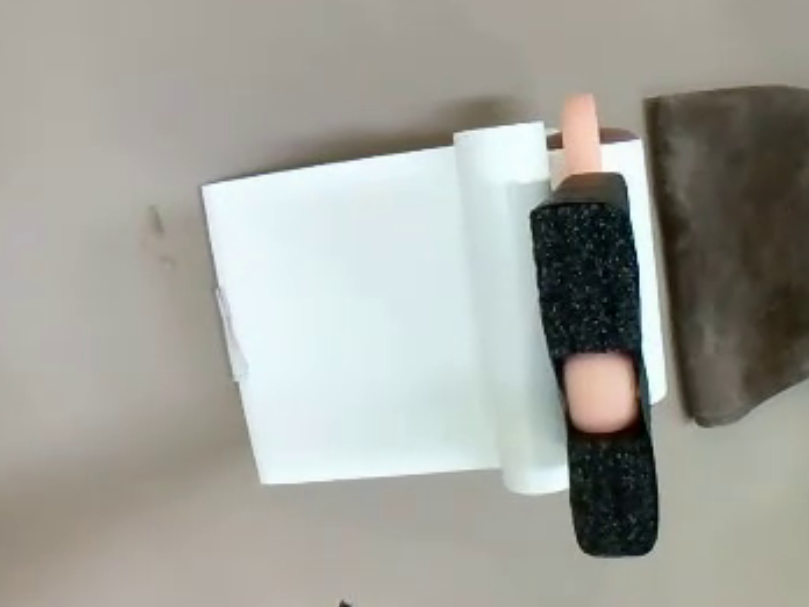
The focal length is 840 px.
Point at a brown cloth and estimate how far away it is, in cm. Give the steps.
Location: (747, 159)
Edges: (745, 89), (761, 400)
Span in the image = sqrt((761 - 745)**2 + (400 - 89)**2) = 311 px
Real span ~ 16.7 cm
Distance from the camera = focal length * real span / span in the image = 840 * 16.7 / 311 = 45.1 cm
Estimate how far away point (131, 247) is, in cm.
24.2
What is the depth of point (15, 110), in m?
0.212
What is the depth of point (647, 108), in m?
0.385
